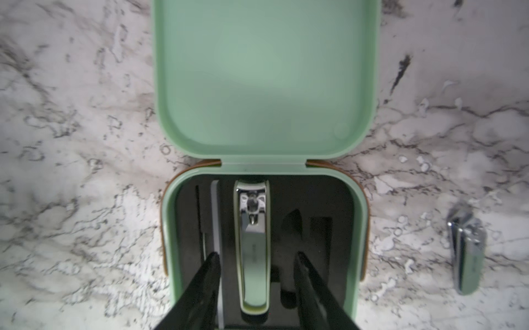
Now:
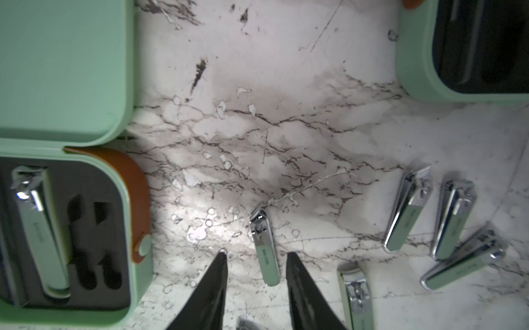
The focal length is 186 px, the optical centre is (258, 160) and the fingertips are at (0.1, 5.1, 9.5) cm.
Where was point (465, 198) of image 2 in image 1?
out of view
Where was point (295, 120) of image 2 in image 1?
[507, 109]
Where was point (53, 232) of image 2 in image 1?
[265, 250]
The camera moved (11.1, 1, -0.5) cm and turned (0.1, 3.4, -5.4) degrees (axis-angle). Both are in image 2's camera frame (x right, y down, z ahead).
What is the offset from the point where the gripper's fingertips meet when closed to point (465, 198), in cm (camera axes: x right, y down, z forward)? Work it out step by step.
Same point in image 1: out of view, so can't triangulate
Estimated depth ≈ 11.6 cm
Right of the camera ≈ 13.0 cm
Down from the camera ≈ 2.2 cm
From the fingertips = (right, down, depth) - fingertips = (13.0, 2.2, 11.6) - (0.1, 5.1, 9.5) = (12.9, -2.9, 2.1) cm
Would closing now pinch that exact spot? no
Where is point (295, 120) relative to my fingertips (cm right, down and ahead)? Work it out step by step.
Same point in image 1: (507, 109)
Lens distortion: small
With the camera's turn undone = (507, 109) rotated by (-0.1, -3.4, 5.4) degrees = (482, 134)
Shift in x = 482 - 295 = 187 px
Pixels from centre = 482 - 258 = 224 px
Depth = (focal length · move right - pixels from centre · move ahead) / shift = (186 · 11.1 - 224 · (-0.5)) / 187 = (2064.6 - (-112)) / 187 = 2176.6 / 187 = 11.6 cm
Right of the camera = (x - centre x) · depth / focal length = (295 - 258) · 11.6 / 186 = 2.3 cm
Down from the camera = (y - centre y) · depth / focal length = (120 - 160) · 11.6 / 186 = -2.5 cm
From the fingertips = (right, down, depth) - fingertips = (2.3, -2.5, 11.6) - (0.1, 5.1, 9.5) = (2.2, -7.6, 2.1) cm
Would closing now pinch that exact spot? no
